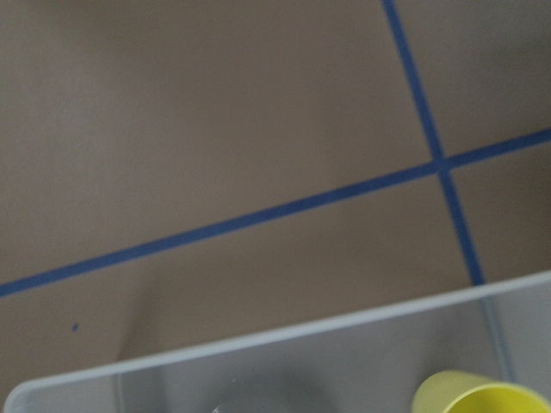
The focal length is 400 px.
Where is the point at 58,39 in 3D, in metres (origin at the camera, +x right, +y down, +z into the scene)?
(-0.177, -0.138, 0.325)

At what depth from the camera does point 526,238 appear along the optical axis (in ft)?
0.917

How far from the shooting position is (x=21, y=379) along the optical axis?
0.962 ft

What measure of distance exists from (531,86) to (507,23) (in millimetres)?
52

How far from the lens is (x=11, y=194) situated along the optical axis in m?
0.312

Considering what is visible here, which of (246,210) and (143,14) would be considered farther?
(143,14)

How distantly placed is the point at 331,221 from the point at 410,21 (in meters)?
0.165

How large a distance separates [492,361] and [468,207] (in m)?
0.106

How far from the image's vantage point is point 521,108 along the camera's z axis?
0.292 metres

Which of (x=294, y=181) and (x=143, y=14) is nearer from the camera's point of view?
(x=294, y=181)

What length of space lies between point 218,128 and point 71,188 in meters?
0.122

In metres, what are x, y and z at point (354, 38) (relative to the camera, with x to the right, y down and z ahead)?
(0.060, -0.131, 0.307)

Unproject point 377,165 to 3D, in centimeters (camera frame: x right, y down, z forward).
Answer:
(7.5, -3.2, 29.4)

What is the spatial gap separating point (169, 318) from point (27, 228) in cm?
13.2

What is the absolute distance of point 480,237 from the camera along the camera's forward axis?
282 millimetres

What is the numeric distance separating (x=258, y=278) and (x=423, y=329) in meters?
0.119

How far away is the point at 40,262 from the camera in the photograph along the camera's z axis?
303mm

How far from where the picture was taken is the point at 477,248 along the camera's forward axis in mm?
281

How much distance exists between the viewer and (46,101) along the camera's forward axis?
319 mm

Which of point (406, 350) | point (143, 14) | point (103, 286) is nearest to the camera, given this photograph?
point (406, 350)

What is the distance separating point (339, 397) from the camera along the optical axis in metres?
0.275

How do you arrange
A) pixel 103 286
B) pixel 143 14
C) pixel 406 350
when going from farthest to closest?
pixel 143 14 → pixel 103 286 → pixel 406 350
